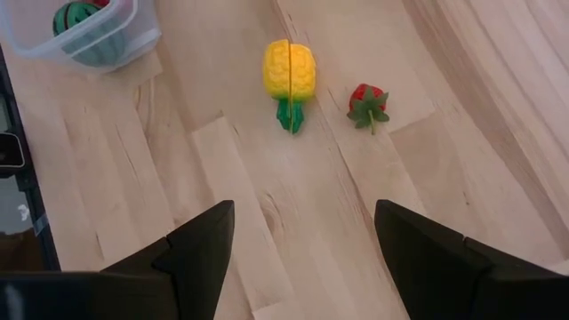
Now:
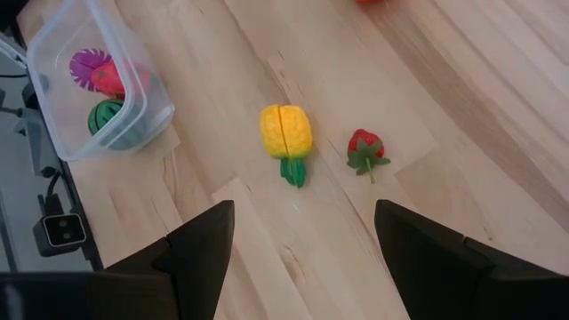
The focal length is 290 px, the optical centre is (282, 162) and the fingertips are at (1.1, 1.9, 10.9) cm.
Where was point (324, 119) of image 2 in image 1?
[326, 65]
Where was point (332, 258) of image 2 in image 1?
[315, 210]
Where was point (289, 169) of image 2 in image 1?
[288, 110]
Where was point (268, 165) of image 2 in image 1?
[261, 108]
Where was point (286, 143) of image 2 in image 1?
[291, 81]
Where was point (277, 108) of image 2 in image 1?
[288, 43]
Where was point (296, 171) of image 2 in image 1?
[294, 114]
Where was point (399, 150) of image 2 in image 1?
[397, 110]
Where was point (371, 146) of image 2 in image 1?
[377, 98]
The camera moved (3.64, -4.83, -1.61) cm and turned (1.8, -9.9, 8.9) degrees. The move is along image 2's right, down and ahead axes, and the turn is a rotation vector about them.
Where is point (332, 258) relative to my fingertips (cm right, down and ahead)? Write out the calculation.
Match in image 1: (315, 210)
Lens distortion: small
Without the rotation = (315, 210) rotated by (-1.8, 9.9, -8.9) degrees = (376, 211)
Parallax in y = 211 - 258 = -47 px
Pixels from centre = 211 - 162 = 49 px
Depth = (focal length × move down - pixels from centre × move ahead) / parallax = (290 × (-4.83) - 49 × (-1.61)) / (-47) = (-1400.7 - (-78.89)) / (-47) = -1321.81 / (-47) = 28.1 cm
Right of the camera = (x - centre x) × depth / focal length = (332 - 282) × 28.1 / 290 = 4.8 cm
Down from the camera = (y - centre y) × depth / focal length = (258 - 162) × 28.1 / 290 = 9.3 cm
From the fingertips = (right, down, depth) - fingertips = (4.8, 9.3, 28.1) - (1.1, 1.9, 10.9) = (3.7, 7.4, 17.2) cm
Is that point where the fingertips would close? no
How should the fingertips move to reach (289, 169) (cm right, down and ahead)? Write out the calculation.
Match in image 1: (288, 110)
Lens distortion: small
Without the rotation = (288, 110) rotated by (-1.8, 9.9, -8.9) degrees = (331, 114)
Parallax in y = 114 - 169 = -55 px
Pixels from centre = 114 - 162 = -48 px
Depth = (focal length × move down - pixels from centre × move ahead) / parallax = (290 × (-4.83) - (-48) × (-1.61)) / (-55) = (-1400.7 - 77.28) / (-55) = -1477.98 / (-55) = 26.9 cm
Right of the camera = (x - centre x) × depth / focal length = (289 - 282) × 26.9 / 290 = 0.6 cm
Down from the camera = (y - centre y) × depth / focal length = (169 - 162) × 26.9 / 290 = 0.6 cm
From the fingertips = (right, down, depth) - fingertips = (0.6, 0.6, 26.9) - (1.1, 1.9, 10.9) = (-0.5, -1.3, 16.0) cm
Is that point where the fingertips would close? no
